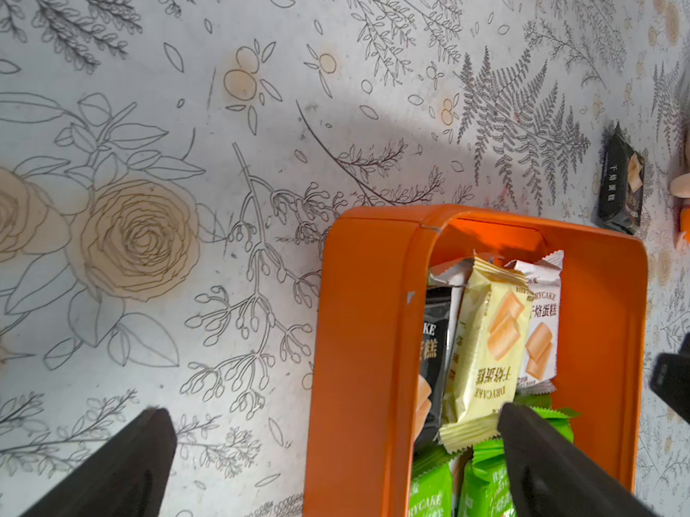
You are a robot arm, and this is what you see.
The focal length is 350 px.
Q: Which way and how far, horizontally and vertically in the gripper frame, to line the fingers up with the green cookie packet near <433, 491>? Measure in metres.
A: Right 0.047 metres and down 0.084 metres.
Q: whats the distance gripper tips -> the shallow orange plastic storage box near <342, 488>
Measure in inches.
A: Approximately 2.5 inches.
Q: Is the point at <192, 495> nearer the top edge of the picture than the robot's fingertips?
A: No.
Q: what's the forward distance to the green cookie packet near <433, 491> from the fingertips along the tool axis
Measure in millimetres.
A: Approximately 27 millimetres.
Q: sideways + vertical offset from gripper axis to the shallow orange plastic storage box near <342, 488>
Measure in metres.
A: Right 0.005 metres and down 0.061 metres.
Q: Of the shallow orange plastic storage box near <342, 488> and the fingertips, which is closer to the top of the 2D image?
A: The fingertips.
